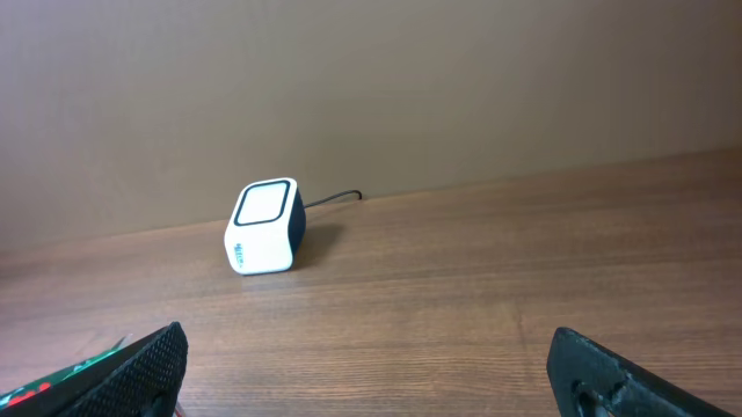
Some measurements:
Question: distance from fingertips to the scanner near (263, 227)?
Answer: 41.2 cm

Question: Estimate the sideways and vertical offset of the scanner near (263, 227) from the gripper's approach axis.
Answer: 13.6 cm to the left; 15.4 cm down

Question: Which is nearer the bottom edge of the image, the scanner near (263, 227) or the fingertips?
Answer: the fingertips

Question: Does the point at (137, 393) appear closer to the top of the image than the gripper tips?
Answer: no

